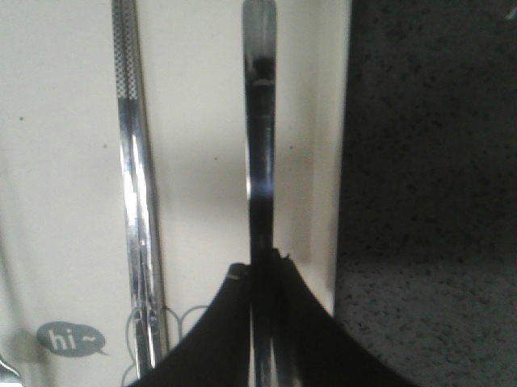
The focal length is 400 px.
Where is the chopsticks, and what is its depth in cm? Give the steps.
Position in the image: (133, 202)
Edge pixels: (123, 189), (154, 186)
Size in pixels = sqrt((154 - 123)**2 + (189 - 186)**2) = 31 px
Physical size ~ 1.3 cm
Depth = focal length * physical size / size in pixels = 400 * 1.3 / 31 = 16.8 cm
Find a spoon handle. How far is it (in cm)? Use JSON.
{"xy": [260, 154], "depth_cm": 9.3}
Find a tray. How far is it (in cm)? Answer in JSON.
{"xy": [65, 121], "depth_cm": 15.4}
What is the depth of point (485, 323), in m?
0.156
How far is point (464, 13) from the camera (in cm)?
13.2
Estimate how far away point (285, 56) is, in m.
0.139
